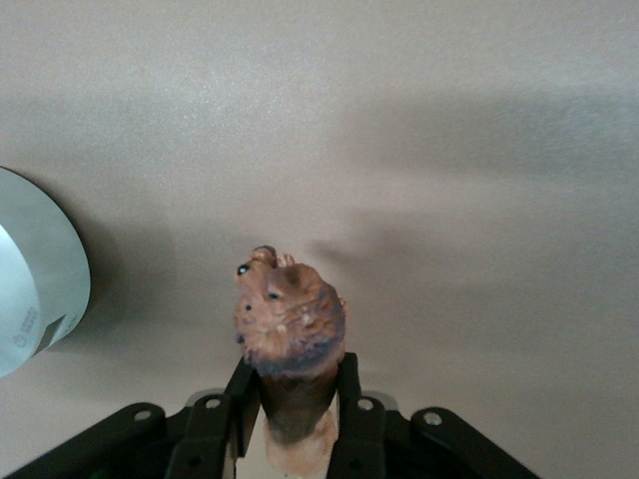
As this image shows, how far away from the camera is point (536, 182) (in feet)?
0.591

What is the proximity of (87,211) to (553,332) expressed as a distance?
0.261 metres

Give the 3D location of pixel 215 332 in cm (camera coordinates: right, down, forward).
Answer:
(-6.3, 5.3, 22.8)

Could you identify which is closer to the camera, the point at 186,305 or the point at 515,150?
the point at 515,150

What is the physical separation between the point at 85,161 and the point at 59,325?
94mm

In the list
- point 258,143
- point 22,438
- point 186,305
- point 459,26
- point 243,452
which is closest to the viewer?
point 243,452

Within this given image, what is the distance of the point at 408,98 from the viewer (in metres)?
0.176

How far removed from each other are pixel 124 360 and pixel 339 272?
0.152 metres

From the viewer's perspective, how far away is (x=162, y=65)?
0.186m

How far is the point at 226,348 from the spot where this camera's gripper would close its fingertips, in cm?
8.1

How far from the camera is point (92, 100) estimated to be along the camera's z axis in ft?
0.641

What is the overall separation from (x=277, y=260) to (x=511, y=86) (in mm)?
131

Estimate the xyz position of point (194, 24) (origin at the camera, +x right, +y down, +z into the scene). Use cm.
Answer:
(-6.0, -10.2, 17.8)

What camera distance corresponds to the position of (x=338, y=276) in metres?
0.207

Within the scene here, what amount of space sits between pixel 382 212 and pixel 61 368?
0.763 feet

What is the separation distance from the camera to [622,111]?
0.548 feet

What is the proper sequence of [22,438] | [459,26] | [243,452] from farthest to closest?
[22,438], [459,26], [243,452]

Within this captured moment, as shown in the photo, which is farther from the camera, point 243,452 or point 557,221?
point 557,221

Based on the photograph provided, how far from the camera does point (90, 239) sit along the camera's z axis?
0.722ft

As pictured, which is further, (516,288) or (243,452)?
(516,288)

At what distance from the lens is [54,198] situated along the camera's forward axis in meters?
0.215

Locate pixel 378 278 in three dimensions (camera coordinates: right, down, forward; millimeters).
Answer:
(30, 19, 205)

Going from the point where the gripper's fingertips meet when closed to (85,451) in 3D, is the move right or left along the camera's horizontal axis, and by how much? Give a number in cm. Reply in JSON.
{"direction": "left", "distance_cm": 4.8}

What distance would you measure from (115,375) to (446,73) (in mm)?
261

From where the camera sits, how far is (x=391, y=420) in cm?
11.8

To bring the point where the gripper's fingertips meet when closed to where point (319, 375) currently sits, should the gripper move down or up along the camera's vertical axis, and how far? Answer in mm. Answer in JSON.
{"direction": "up", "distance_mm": 22}

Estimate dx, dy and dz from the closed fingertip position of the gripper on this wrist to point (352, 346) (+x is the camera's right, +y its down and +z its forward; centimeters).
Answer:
(2.7, -0.4, 5.5)
